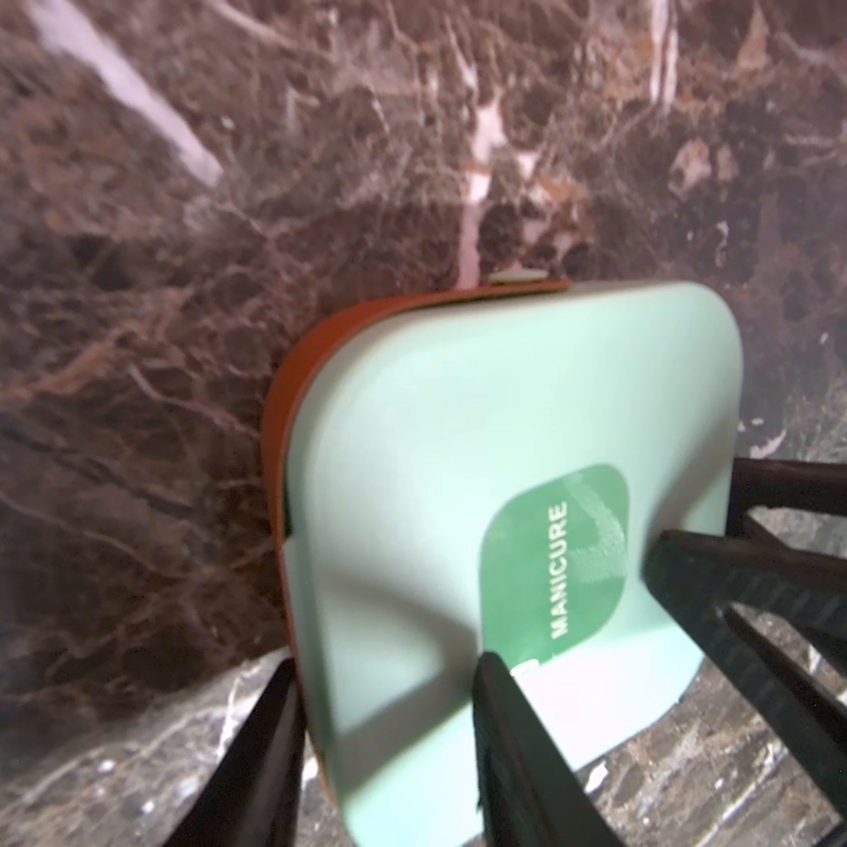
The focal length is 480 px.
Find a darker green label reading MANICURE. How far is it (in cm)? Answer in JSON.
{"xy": [556, 558], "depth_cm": 8.9}
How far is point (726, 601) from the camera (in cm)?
9.4
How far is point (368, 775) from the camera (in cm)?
7.9
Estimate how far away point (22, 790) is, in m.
0.086
